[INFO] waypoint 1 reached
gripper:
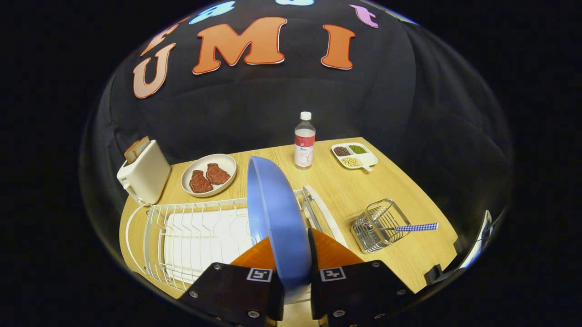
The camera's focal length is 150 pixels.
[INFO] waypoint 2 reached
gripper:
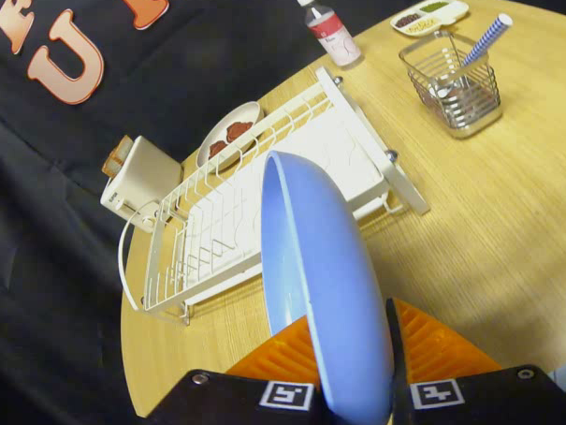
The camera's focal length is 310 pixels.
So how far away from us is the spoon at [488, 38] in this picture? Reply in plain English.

Looks like 0.154 m.

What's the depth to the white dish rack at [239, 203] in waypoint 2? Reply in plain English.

Roughly 0.464 m from the viewpoint.

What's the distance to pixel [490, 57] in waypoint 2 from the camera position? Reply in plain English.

Around 0.280 m.

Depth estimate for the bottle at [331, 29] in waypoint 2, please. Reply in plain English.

I'd estimate 0.432 m.

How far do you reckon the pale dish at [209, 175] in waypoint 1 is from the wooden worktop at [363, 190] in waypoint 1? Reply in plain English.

My estimate is 0.440 m.

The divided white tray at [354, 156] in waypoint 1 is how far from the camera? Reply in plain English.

0.475 m from the camera.

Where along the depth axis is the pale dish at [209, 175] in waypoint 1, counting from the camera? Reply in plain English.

It's 0.389 m away.

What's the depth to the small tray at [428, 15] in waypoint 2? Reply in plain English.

Looks like 0.413 m.

